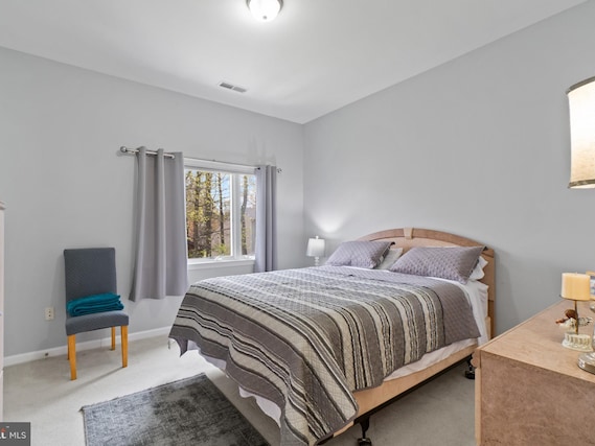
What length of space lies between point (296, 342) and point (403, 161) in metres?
2.66

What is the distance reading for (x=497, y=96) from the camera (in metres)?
2.73

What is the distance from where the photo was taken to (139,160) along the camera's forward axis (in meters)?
3.29

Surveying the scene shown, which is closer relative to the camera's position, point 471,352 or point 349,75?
point 471,352

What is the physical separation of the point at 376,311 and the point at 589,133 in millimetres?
1213

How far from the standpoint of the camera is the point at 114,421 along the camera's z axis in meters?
1.86

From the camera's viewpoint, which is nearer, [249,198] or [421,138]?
[421,138]

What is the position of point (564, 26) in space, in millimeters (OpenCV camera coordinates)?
(2007, -1480, 2355)

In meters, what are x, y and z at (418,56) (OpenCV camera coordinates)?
(1.15, -1.58, 2.95)

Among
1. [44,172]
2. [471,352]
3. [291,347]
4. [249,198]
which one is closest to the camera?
[291,347]

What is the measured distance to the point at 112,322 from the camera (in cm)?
257

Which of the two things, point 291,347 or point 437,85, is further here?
point 437,85

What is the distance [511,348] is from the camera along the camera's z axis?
1.10 metres

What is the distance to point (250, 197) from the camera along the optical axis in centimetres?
434

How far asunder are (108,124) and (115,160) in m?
0.36

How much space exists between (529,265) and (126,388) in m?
3.29

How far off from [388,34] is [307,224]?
2744 millimetres

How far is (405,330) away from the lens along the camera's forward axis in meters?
1.82

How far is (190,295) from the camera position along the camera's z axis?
245 centimetres

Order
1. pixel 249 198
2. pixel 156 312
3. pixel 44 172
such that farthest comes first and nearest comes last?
pixel 249 198 → pixel 156 312 → pixel 44 172

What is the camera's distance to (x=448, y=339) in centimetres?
207

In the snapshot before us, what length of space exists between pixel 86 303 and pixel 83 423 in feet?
3.49

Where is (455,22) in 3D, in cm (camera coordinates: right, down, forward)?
(125, -159, 246)
